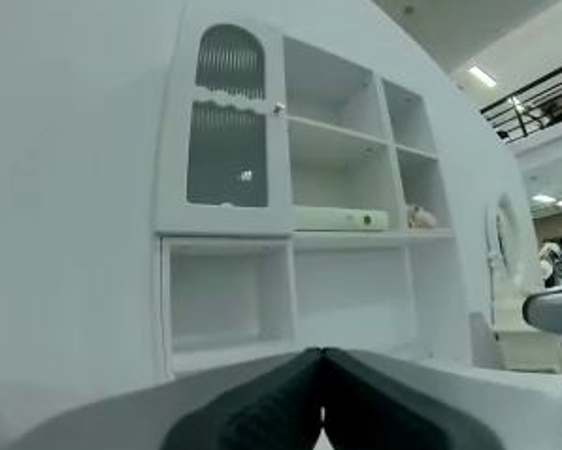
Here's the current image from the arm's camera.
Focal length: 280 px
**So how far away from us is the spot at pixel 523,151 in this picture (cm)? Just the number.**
314.7

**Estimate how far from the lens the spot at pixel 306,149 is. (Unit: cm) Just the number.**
88.6

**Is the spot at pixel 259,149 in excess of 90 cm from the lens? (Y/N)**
N

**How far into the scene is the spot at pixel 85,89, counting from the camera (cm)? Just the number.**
71.4

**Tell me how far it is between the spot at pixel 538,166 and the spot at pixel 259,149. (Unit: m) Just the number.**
4.416

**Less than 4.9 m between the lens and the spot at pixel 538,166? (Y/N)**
Y

